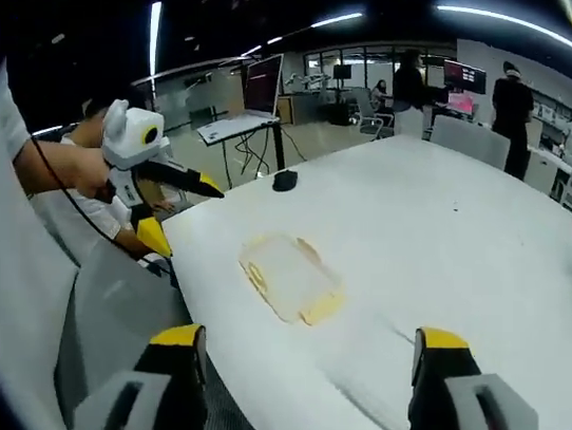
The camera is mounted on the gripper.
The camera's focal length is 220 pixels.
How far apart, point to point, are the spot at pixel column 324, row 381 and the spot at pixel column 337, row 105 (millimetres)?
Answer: 5589 mm
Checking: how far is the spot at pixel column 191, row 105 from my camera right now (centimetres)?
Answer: 499.8 cm
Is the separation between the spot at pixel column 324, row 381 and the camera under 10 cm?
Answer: no
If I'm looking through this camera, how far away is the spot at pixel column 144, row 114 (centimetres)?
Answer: 21.0 cm
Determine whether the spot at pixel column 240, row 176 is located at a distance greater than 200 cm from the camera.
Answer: yes
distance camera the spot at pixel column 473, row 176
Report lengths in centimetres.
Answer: 58.8 cm
